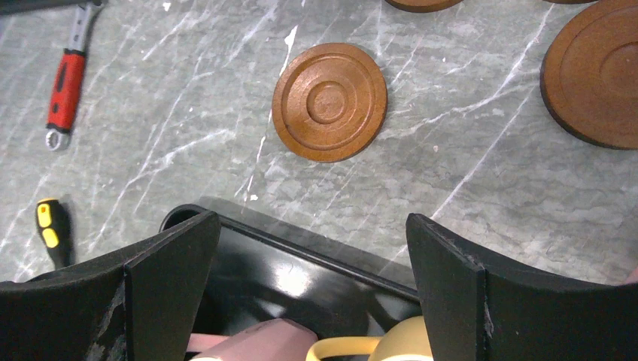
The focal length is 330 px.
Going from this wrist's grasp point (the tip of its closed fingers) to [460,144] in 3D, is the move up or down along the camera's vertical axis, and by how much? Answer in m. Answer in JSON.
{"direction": "up", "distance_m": 0.047}

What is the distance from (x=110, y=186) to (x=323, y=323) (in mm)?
307

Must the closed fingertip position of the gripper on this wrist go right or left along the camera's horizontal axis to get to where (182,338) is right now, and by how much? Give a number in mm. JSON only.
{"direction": "left", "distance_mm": 44}

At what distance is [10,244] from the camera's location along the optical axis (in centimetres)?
46.1

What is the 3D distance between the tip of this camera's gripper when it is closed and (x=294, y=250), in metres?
0.143

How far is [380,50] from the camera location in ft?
0.962

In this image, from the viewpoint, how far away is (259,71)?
13.20 inches

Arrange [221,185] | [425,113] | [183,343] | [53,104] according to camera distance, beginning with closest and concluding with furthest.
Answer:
[183,343], [425,113], [221,185], [53,104]

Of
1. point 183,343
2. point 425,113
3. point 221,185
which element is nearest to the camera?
point 183,343

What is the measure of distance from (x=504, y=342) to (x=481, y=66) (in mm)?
249

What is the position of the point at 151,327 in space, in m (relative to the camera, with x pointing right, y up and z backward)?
(-0.050, -0.043, -0.093)

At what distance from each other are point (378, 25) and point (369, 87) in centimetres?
6.1

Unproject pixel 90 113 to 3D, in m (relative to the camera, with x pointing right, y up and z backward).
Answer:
(-0.305, 0.086, -0.420)

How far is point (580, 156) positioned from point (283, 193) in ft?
0.799

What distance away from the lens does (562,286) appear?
6.1 cm

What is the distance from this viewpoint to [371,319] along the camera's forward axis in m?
0.280

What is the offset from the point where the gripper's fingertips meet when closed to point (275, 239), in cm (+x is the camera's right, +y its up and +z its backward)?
(-3.9, -3.6, -14.6)

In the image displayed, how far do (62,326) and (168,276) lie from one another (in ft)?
0.134

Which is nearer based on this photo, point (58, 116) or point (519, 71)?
point (519, 71)

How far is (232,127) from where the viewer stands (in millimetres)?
343

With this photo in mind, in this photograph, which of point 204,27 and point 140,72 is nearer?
point 204,27

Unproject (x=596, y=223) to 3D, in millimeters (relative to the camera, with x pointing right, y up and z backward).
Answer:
(194, -32, -231)

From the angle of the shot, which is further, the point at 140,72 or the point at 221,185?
the point at 140,72

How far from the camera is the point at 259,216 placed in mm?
325

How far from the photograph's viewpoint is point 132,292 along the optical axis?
83 mm

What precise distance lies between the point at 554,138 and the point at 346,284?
0.203 m

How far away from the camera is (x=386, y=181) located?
0.284 metres
